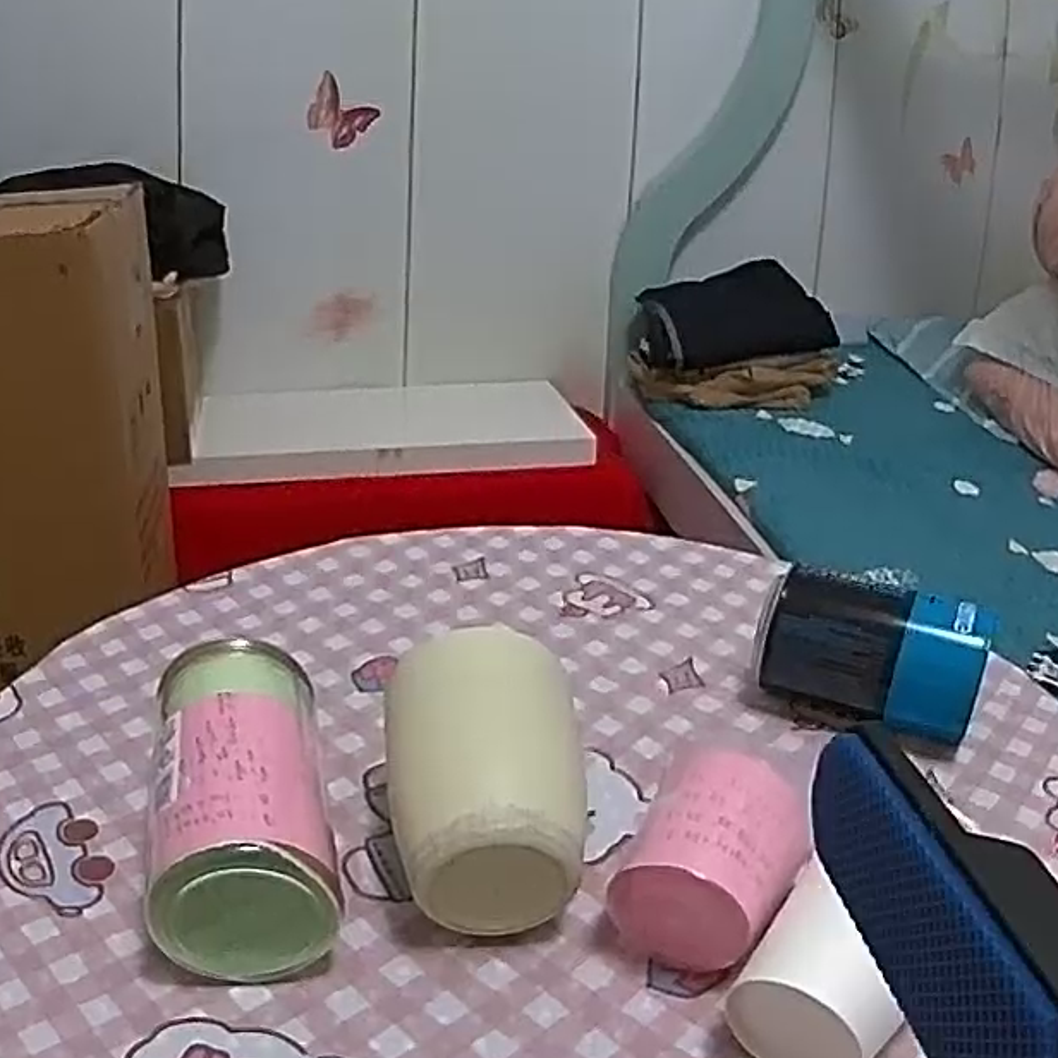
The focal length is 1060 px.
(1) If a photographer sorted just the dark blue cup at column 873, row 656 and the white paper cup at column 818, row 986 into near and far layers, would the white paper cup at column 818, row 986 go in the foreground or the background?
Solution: the foreground
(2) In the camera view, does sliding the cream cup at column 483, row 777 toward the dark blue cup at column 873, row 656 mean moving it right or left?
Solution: right
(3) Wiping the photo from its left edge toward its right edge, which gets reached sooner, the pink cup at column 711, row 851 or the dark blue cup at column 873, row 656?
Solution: the pink cup
